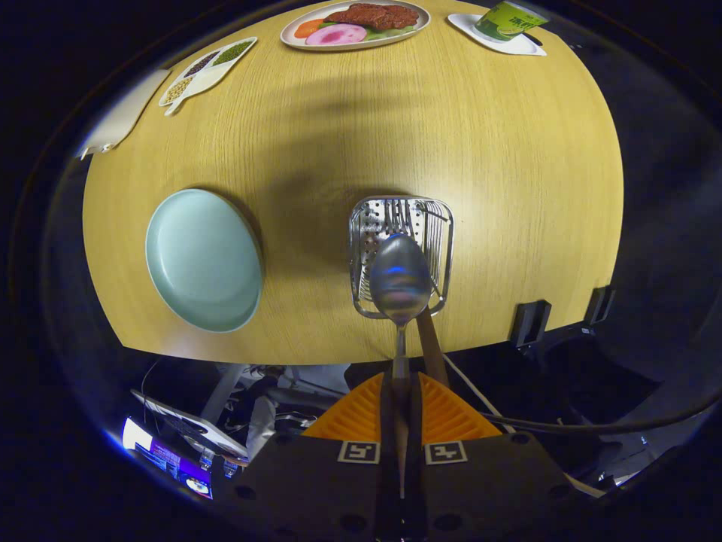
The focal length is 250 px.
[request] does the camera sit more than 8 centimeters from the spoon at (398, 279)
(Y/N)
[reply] Y
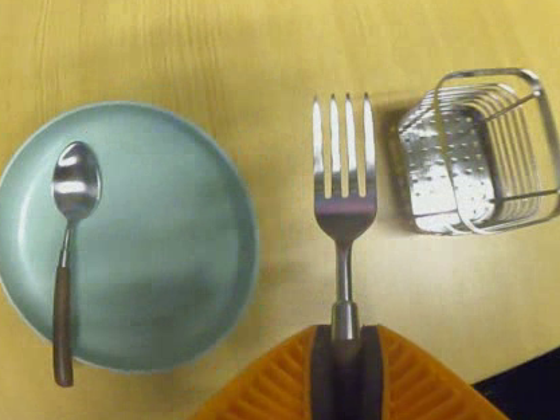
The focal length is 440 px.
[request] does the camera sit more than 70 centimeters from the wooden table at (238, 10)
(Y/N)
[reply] N
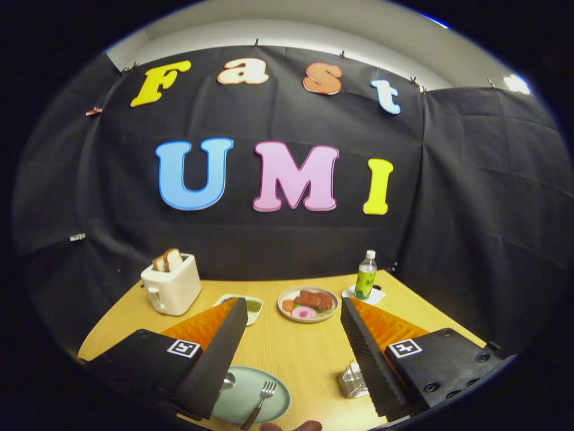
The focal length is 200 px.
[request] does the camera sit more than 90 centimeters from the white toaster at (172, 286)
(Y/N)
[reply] N
